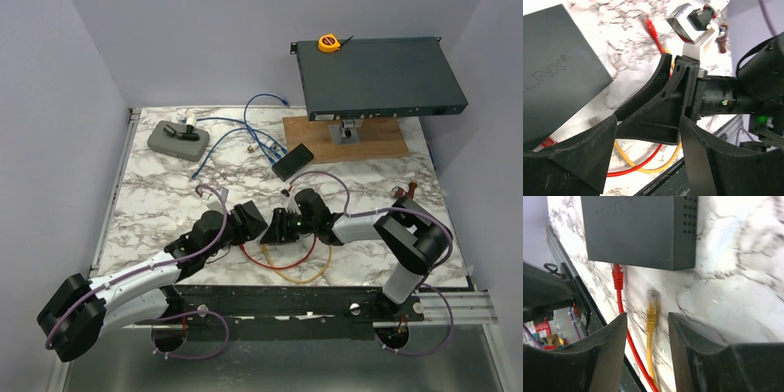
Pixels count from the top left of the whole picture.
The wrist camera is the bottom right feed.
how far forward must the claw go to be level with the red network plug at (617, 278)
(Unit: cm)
5.5
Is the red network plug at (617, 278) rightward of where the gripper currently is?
no
